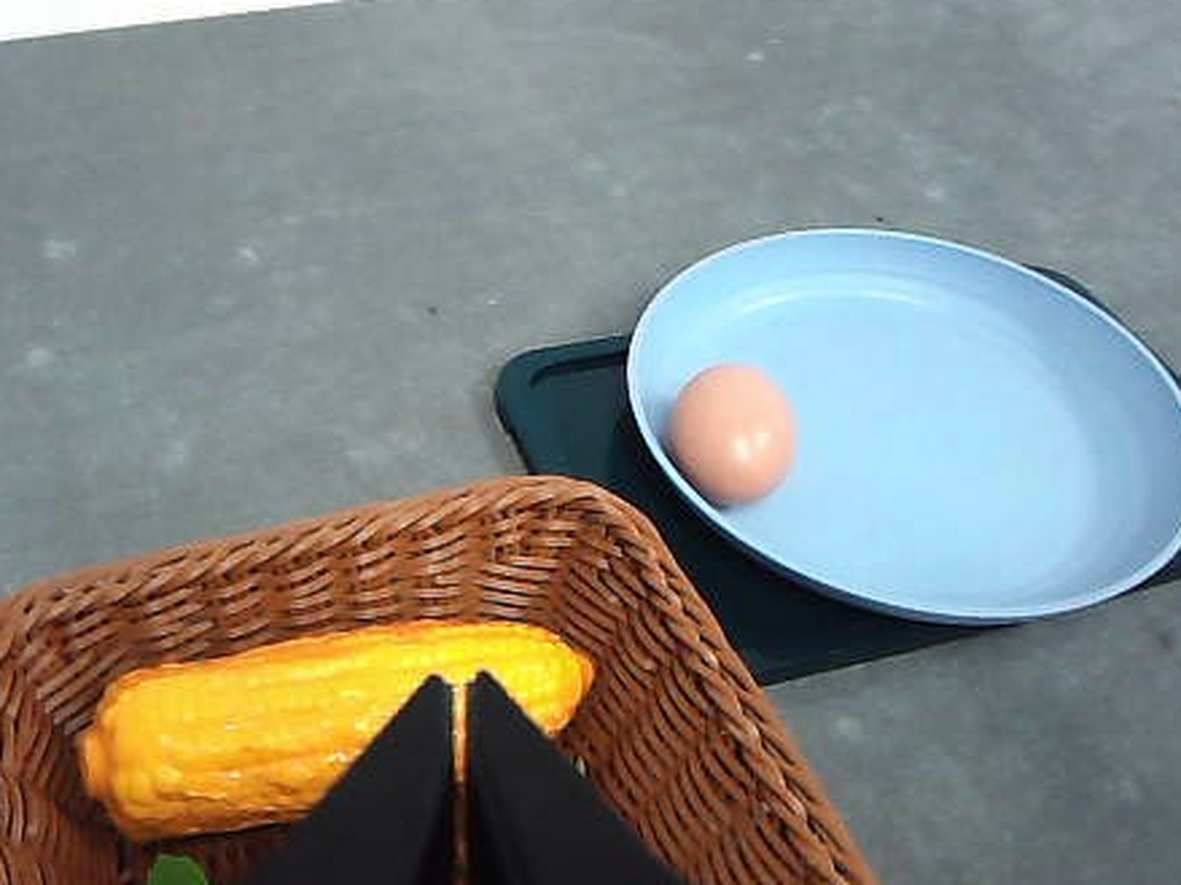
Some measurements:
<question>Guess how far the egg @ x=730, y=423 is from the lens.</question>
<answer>about 42.9cm</answer>
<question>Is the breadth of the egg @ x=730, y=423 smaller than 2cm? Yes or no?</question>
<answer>no</answer>
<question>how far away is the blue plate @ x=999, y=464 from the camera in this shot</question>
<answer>about 46.9cm</answer>
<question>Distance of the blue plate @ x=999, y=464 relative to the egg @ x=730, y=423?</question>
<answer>about 11.8cm</answer>
